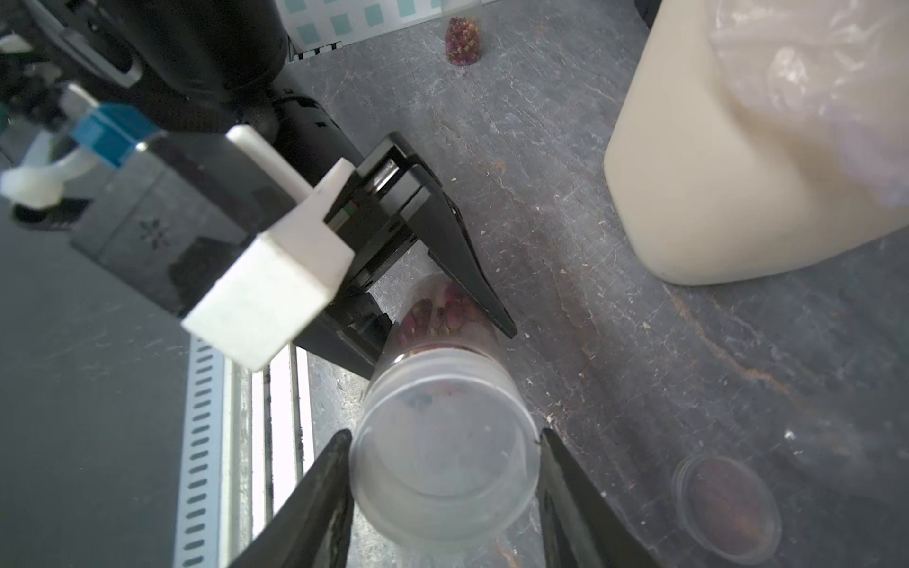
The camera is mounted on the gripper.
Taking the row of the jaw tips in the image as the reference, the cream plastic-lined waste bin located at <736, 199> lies above it.
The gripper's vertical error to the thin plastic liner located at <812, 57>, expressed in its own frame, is 10.3 cm up.
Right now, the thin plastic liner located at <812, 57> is 19.0 cm from the gripper tips.
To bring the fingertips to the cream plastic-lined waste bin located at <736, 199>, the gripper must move 18.6 cm right, 3.7 cm up and 14.3 cm forward.
